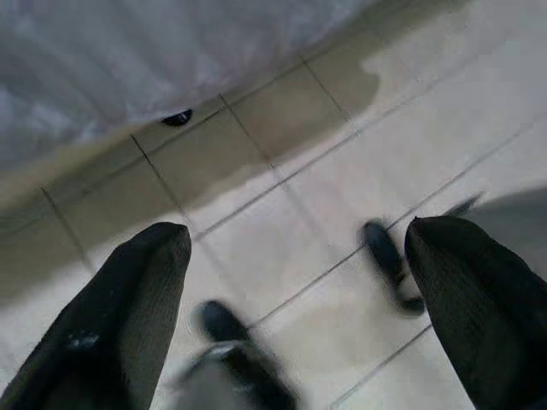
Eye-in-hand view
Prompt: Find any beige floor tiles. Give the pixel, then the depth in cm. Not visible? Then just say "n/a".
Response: (x=341, y=154), 68.5 centimetres

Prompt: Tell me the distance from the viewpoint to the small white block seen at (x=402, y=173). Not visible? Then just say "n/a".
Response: n/a

